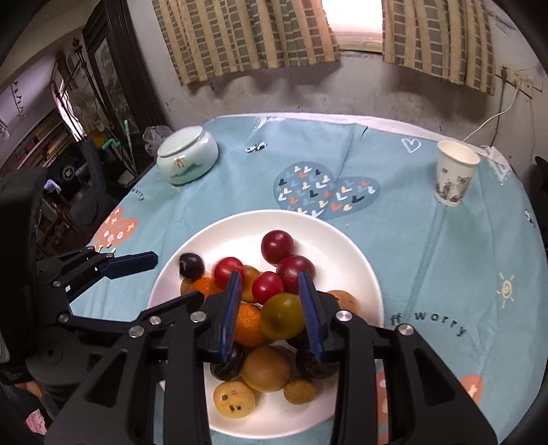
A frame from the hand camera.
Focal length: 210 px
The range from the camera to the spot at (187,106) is 1169 millimetres.
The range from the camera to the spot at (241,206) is 324 millimetres.
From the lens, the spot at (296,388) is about 134 millimetres away.
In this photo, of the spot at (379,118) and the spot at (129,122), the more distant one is the spot at (129,122).
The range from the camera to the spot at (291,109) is 939 millimetres.
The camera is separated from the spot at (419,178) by 274 millimetres.
